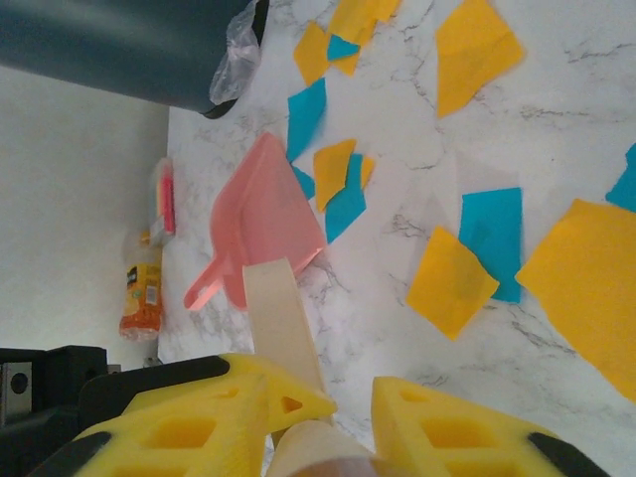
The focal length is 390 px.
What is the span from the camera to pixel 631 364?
0.503ft

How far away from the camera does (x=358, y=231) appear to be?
0.932 feet

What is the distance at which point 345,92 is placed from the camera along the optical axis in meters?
0.30

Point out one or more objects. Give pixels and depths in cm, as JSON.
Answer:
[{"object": "pink dustpan", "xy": [263, 214], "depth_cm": 39.5}]

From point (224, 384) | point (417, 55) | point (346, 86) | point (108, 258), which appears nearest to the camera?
point (224, 384)

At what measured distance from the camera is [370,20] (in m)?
0.28

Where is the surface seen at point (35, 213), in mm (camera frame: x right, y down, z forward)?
(-474, -48, 650)

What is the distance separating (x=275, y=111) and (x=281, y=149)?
0.04 metres

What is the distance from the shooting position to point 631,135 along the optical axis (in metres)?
0.15

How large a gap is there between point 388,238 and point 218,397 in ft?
0.65

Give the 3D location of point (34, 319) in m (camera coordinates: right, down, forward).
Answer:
(-0.482, 0.132, 0.659)

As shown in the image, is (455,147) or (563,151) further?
(455,147)

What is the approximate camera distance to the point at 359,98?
287mm

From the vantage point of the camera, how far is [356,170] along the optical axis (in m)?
0.29

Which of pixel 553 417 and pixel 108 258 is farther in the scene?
pixel 108 258

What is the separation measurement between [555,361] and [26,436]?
0.668 feet

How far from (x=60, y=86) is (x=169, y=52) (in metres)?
0.41

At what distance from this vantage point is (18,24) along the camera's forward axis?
0.33m
